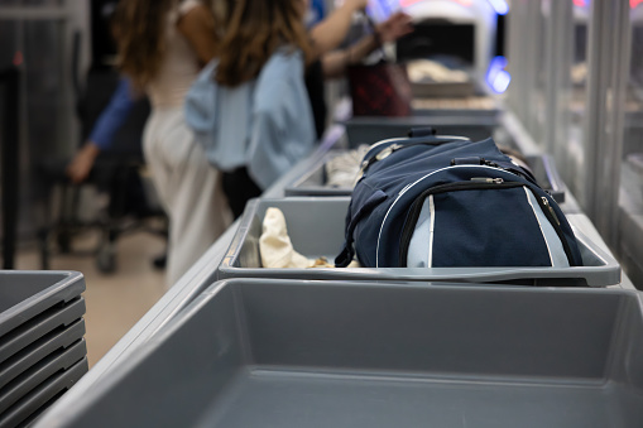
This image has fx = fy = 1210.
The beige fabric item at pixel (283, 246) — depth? 1.68 metres.
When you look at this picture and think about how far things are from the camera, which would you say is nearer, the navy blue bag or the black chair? The navy blue bag.
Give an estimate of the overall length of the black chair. 0.76 metres.
